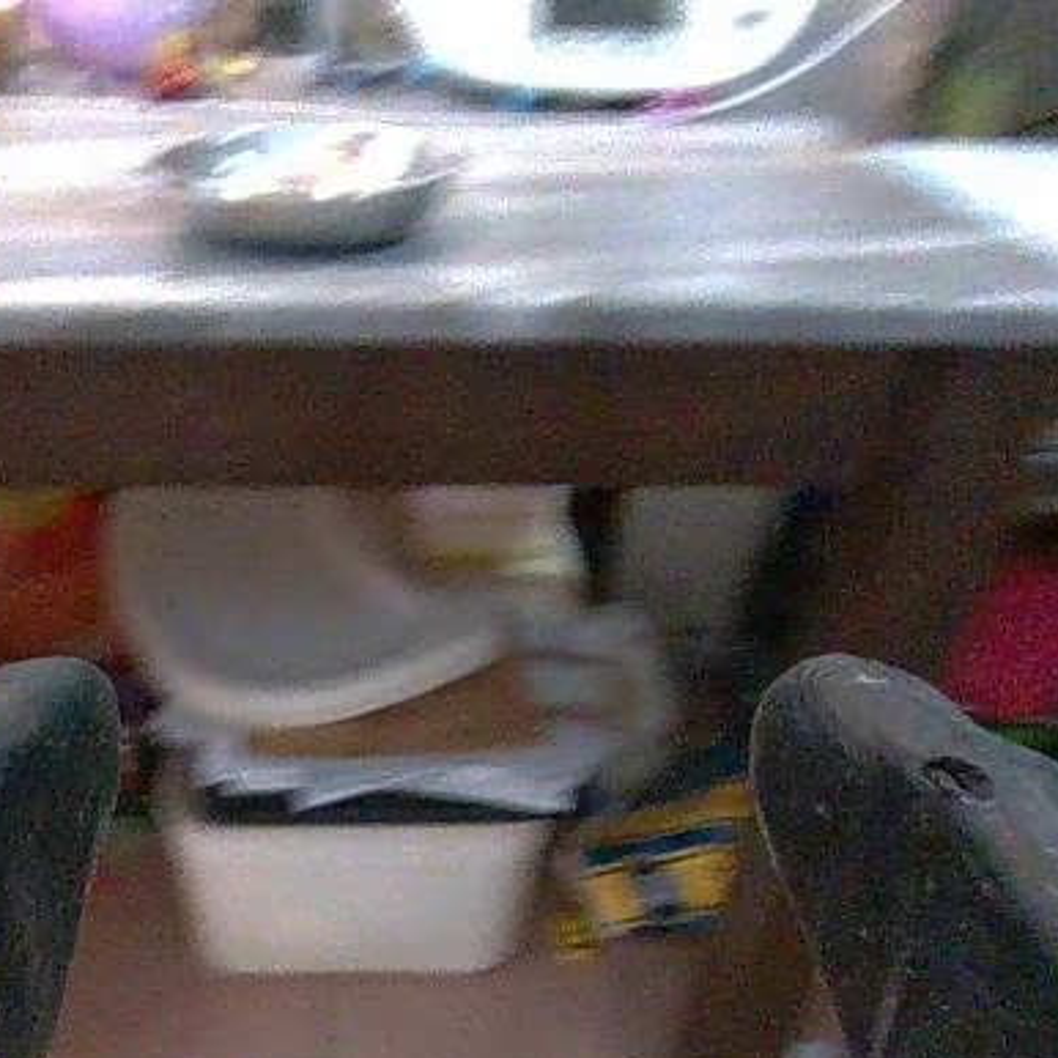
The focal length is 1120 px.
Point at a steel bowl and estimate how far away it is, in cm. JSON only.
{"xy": [302, 179], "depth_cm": 46.9}
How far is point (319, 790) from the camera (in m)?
0.851
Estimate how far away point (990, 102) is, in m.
0.907
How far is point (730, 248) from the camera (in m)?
0.459
